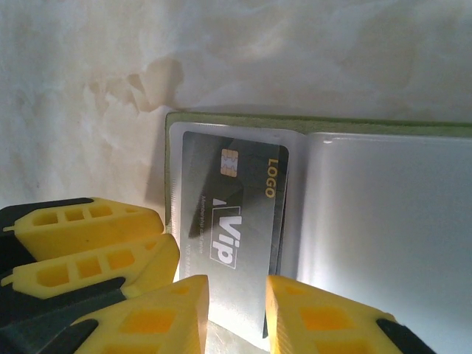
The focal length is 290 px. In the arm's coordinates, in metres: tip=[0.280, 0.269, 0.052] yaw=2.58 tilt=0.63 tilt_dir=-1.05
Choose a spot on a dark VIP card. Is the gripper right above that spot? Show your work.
Dark VIP card: pixel (233, 177)
Where the gripper would land: (276, 256)
Gap right in the image ~ -0.021 m
Gap up in the image ~ 0.031 m
Image right, in the arm's axes = (cos(yaw), sin(yaw)) = (cos(2.58), sin(2.58)) = (-0.846, 0.533)
Image up, in the arm's axes = (-sin(yaw), cos(yaw)) = (-0.533, -0.846)
Move = gap right * image right + gap up * image up = -0.021 * (-0.846, 0.533) + 0.031 * (-0.533, -0.846) = (0.001, -0.037) m
Goal = tip + move = (0.280, 0.269) + (0.001, -0.037) = (0.281, 0.232) m
Length of the move = sqrt(0.001**2 + (-0.037)**2) = 0.037 m
Lined up (within 0.02 m)? 0.037 >= 0.02, so no
